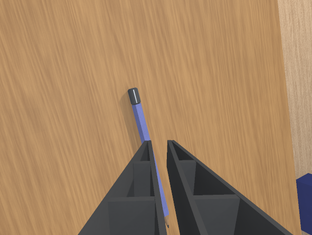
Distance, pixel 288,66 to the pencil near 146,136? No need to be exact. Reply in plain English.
Around 165 centimeters.

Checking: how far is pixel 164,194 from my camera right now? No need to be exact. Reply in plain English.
Estimated at 19 centimeters.

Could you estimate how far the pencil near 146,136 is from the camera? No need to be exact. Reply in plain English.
17 centimeters.

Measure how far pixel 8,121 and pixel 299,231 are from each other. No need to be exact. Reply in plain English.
It's about 33 centimeters.

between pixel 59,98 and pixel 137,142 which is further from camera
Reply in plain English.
Pixel 137,142 lies farther out.

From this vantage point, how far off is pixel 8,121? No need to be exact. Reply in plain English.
Around 14 centimeters.

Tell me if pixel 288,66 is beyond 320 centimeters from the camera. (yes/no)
No.

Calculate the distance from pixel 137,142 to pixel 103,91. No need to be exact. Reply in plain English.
Best guess: 5 centimeters.

